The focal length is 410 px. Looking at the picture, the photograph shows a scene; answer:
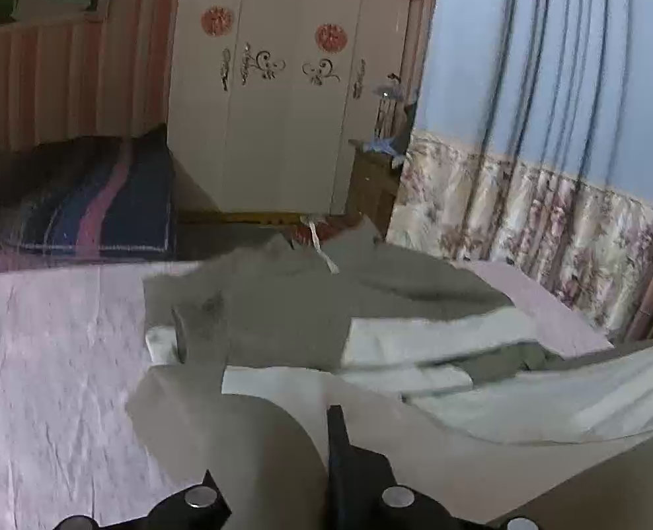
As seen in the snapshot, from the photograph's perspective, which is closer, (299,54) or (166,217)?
(166,217)

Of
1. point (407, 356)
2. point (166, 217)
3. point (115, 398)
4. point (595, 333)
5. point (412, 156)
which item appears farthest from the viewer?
point (166, 217)

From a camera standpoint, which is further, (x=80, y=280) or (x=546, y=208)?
(x=546, y=208)

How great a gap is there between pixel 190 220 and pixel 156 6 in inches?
68.40

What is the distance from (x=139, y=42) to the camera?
8.302 ft

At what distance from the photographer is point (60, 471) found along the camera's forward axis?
9.97 inches

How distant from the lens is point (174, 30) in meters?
2.160

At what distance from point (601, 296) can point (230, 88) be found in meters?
2.373

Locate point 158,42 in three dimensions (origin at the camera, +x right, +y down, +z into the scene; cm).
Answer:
(-121.1, -174.1, 259.1)

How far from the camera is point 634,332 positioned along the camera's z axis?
1021mm

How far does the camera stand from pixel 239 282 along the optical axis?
488 mm

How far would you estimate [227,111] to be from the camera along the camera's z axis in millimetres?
2507

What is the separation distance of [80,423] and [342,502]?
0.335 meters

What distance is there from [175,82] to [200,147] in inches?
18.90

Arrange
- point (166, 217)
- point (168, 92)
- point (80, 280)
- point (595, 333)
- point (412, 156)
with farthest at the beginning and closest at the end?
point (168, 92)
point (166, 217)
point (412, 156)
point (595, 333)
point (80, 280)

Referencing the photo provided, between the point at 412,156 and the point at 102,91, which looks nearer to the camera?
the point at 412,156

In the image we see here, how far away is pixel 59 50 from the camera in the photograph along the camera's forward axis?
2.301 m

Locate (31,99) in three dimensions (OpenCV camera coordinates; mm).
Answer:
(-2217, -1383, 2372)

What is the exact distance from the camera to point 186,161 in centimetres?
255.9

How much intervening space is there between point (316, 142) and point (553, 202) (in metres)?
2.165

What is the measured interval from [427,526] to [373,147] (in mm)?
2189

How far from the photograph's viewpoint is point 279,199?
2895 mm

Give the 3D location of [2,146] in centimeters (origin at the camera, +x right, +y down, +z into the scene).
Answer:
(-253.2, -106.6, 241.0)
